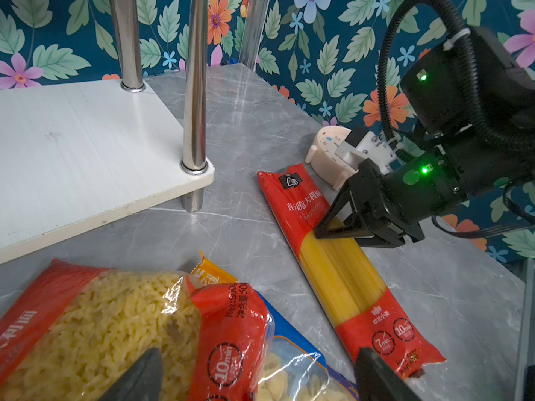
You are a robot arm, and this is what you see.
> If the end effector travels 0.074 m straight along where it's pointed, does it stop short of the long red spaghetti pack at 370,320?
Yes.
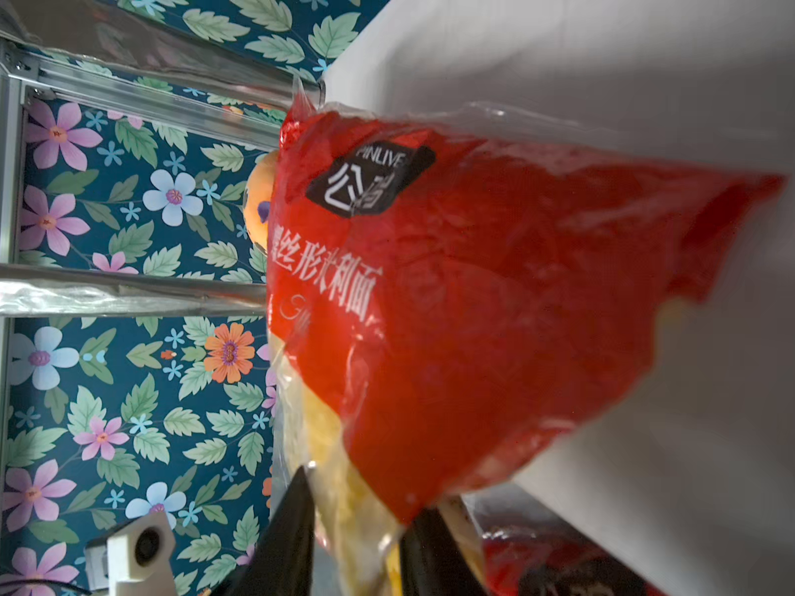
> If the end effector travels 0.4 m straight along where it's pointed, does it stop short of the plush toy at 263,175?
No.
